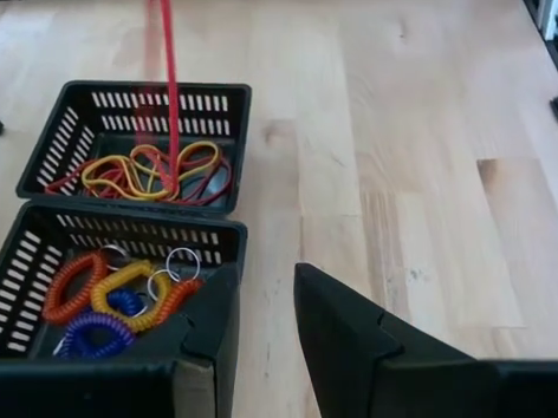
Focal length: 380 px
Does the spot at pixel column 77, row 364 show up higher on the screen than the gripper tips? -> No.
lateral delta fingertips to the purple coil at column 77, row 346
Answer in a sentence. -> Lining my fingers up with the purple coil at column 77, row 346 takes a sideways move of 10.8 cm to the left.
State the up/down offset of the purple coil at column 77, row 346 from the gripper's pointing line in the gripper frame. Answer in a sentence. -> The gripper's vertical error to the purple coil at column 77, row 346, expressed in its own frame, is 11.1 cm down.
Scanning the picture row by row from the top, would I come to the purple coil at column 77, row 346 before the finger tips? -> No.
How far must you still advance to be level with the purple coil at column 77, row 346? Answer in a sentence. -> Only counting the approach direction, the purple coil at column 77, row 346 is forward of the fingertip plane by 10.3 cm.
